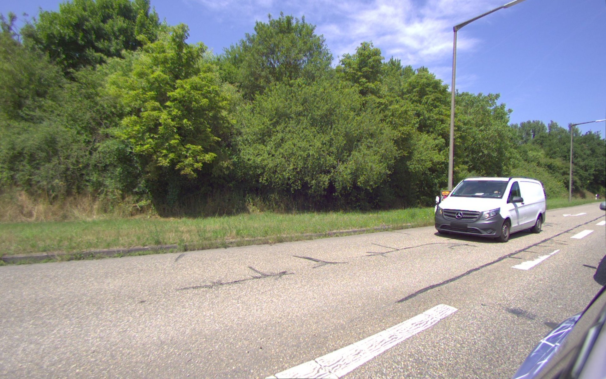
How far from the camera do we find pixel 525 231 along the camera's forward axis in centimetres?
1080

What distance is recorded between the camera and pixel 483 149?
105 feet

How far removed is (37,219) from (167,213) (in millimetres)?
4221

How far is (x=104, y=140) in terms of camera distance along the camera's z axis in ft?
43.2

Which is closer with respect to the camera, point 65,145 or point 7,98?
point 65,145

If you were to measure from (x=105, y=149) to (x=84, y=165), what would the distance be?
319 cm

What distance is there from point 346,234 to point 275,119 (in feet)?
24.1

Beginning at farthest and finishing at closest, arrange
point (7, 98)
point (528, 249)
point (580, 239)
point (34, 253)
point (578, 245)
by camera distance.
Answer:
point (7, 98)
point (580, 239)
point (578, 245)
point (528, 249)
point (34, 253)

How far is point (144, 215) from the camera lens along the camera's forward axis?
12502mm

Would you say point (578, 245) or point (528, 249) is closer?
point (528, 249)

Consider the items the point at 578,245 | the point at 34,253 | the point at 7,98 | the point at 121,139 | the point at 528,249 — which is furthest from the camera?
the point at 7,98

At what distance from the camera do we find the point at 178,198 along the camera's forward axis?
567 inches

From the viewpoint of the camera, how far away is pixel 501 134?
3190 centimetres

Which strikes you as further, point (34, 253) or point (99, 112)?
point (99, 112)

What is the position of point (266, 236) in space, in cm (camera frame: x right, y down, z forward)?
(-83, 123, 792)

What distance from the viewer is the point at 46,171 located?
11.5m

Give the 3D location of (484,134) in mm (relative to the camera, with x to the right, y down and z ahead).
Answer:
(16900, -4498, 28531)

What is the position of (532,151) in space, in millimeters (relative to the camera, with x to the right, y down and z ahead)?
(40266, -5647, 54048)

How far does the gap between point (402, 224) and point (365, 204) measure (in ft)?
23.9

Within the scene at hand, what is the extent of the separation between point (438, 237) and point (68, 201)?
13.2m

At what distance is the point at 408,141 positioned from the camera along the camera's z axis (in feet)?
68.9

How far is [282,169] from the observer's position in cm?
1422

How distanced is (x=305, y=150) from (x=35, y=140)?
10.4 meters
